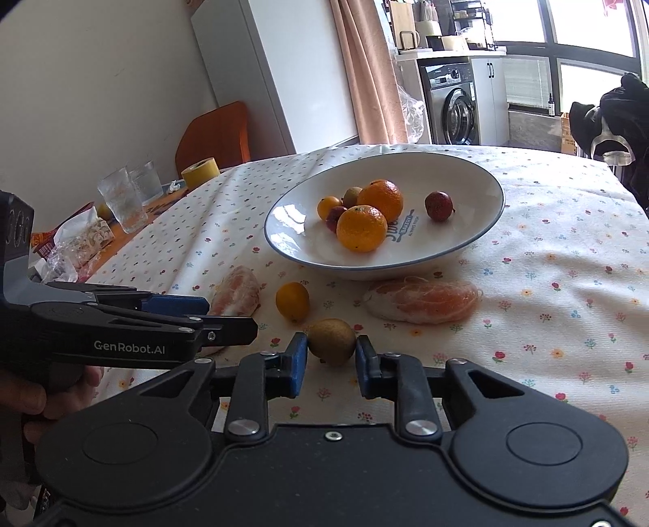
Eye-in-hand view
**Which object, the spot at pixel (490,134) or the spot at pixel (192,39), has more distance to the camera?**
The spot at pixel (490,134).

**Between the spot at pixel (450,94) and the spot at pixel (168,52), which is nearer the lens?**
The spot at pixel (168,52).

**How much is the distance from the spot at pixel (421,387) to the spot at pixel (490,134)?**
243.8 centimeters.

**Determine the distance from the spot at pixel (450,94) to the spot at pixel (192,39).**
143.5 centimeters.

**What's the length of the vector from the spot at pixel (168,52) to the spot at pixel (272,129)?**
73.0 centimeters.

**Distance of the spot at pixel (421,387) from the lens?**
7.4 centimeters.

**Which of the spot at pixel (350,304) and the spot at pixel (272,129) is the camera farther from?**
The spot at pixel (272,129).

